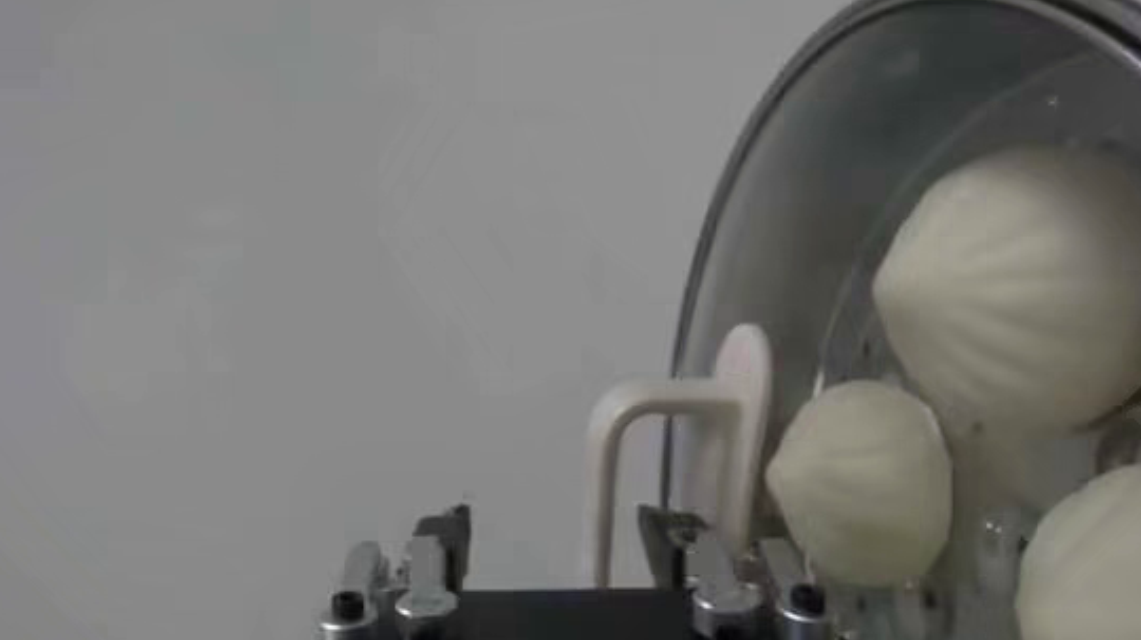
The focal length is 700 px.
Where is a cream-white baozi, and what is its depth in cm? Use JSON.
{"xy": [858, 469], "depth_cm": 24.3}
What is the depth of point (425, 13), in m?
0.463
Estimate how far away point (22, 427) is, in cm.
48.3
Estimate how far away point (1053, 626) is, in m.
0.140
